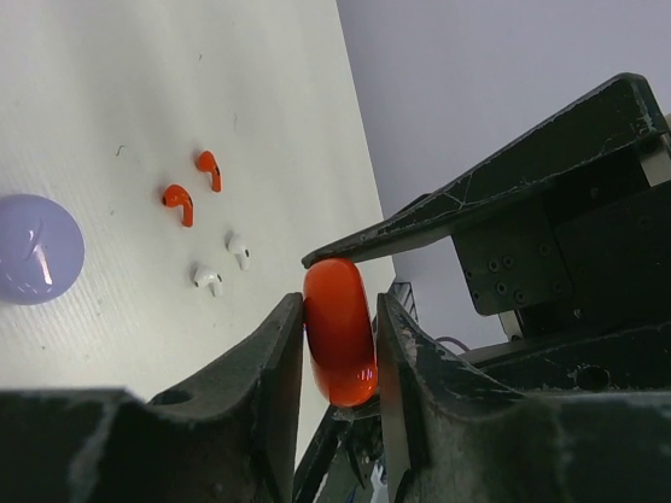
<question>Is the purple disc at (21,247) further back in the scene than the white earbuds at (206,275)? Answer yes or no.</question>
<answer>No.</answer>
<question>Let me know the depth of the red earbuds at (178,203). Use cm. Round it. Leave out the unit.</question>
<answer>31</answer>
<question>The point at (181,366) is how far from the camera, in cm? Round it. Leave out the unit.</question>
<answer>31</answer>
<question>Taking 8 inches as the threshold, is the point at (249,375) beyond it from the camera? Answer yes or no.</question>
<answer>No.</answer>
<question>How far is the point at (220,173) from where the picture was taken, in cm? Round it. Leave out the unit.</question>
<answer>35</answer>
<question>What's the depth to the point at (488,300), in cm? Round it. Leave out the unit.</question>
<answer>20</answer>
